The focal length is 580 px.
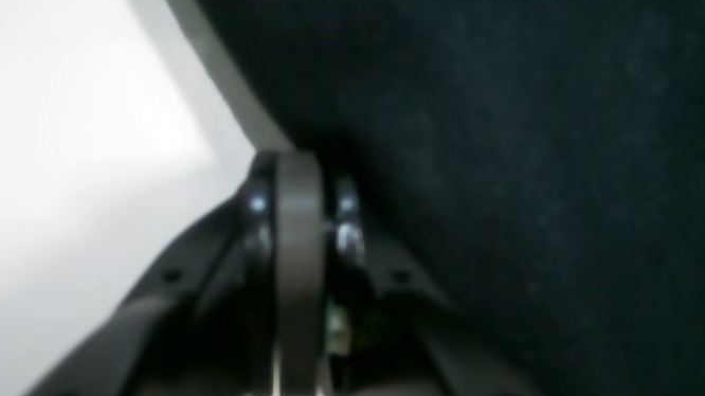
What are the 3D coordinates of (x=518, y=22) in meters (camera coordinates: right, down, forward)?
(0.033, -0.036, 0.121)

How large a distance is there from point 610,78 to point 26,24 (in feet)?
0.393

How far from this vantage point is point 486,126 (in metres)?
0.118

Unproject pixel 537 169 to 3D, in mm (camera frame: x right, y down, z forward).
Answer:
(37, -6, 122)

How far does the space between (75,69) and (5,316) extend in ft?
0.164

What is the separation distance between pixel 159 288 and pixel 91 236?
0.034m

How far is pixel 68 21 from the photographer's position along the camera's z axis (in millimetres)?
107

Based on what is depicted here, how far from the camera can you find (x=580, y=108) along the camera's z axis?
0.126m

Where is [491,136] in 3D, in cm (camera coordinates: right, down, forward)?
(2.7, -1.2, 11.8)

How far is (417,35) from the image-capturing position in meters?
0.114

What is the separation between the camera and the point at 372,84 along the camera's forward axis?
0.374 ft

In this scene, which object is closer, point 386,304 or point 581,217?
point 386,304

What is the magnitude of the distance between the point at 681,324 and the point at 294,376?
3.37 inches

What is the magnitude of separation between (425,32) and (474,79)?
1.4 cm

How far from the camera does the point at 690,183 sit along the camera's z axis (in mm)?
131

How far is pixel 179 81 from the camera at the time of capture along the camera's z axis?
0.110 meters

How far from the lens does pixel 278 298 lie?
0.315ft

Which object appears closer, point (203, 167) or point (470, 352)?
point (470, 352)

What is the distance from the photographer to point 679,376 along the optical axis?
5.19 inches

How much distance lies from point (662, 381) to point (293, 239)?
3.56 inches

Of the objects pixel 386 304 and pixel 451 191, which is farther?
pixel 451 191
